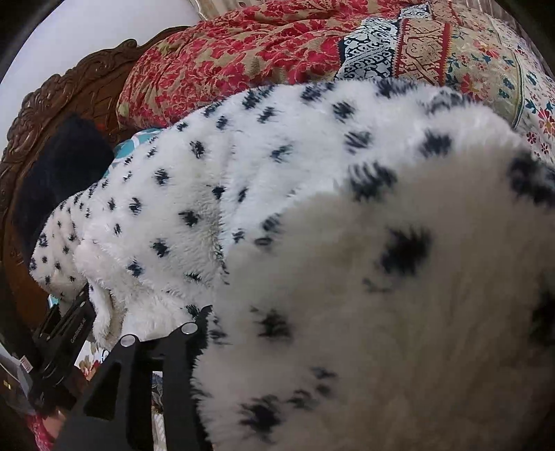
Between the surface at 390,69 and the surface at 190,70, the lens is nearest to the surface at 390,69.
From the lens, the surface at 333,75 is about 0.238 meters away.
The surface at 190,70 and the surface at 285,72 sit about 0.256 meters from each other.
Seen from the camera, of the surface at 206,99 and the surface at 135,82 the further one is the surface at 135,82.
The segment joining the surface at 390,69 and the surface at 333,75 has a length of 0.086 meters.
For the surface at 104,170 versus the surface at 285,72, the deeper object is the surface at 104,170.
